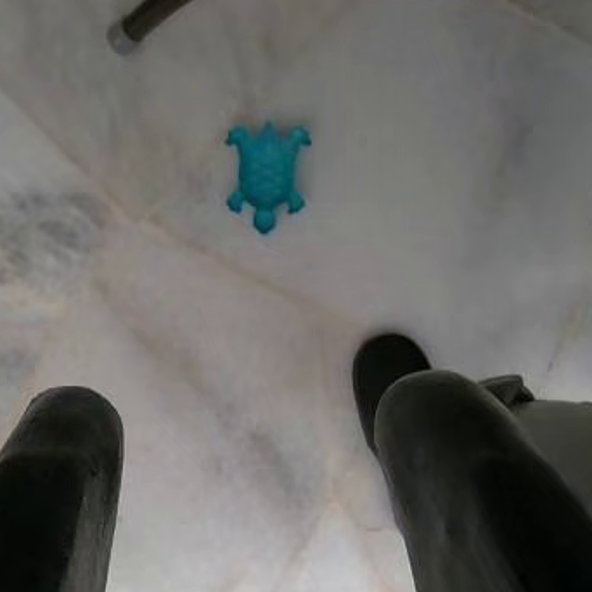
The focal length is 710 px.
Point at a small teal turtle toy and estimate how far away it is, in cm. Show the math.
Position in the image: (267, 173)
Edge pixels: (268, 122), (268, 232)
Size in the image = 232 - 122 = 110 px
True size ≈ 9.2 cm
Depth = focal length · true size / size in the image = 710 · 9.2 / 110 = 59.4 cm
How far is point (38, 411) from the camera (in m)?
0.09
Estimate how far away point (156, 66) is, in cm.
61.4
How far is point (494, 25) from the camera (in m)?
0.58
